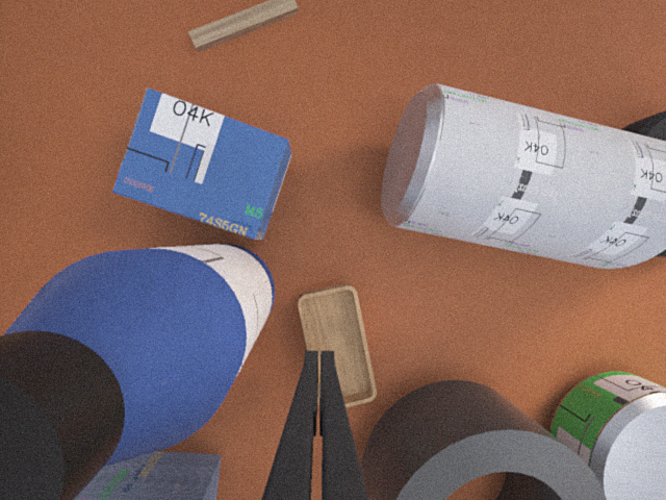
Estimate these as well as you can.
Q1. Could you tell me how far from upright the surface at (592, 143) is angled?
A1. about 68 degrees

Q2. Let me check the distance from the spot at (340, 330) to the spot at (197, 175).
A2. about 114 millimeters

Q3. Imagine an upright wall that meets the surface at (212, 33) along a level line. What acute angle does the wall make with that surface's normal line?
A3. about 1 degree

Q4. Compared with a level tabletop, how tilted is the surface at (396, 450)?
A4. about 90 degrees

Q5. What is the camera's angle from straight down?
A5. about 5 degrees

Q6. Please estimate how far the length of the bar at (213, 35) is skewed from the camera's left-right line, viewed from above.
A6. about 24 degrees

